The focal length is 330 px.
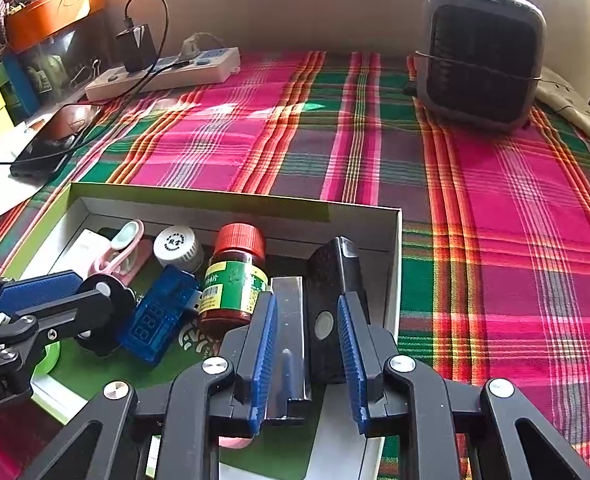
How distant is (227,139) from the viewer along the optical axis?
0.280 metres

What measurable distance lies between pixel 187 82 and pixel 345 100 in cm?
21.7

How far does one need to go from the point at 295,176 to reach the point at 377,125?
99 millimetres

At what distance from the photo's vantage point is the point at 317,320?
0.145m

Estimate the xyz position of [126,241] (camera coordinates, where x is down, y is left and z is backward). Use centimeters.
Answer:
(0.2, 10.3, -18.2)

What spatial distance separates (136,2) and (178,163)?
18.52 inches

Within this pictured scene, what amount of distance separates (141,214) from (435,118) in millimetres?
274

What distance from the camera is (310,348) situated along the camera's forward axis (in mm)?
142

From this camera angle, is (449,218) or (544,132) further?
(544,132)

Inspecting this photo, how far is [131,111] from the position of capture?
1.186 feet

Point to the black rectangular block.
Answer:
[333,310]

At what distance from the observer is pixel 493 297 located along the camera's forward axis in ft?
0.524

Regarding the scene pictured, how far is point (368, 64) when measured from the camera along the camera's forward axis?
1.246 ft

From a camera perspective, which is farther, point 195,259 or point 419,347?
point 195,259

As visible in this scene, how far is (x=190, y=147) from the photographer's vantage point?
0.924 feet

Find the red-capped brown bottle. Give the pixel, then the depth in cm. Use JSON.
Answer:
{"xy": [235, 284], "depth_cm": 14.6}

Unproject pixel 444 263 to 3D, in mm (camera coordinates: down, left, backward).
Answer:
(15, -88, -178)

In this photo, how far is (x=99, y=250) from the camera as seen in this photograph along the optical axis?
182mm

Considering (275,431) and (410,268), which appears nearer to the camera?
(275,431)
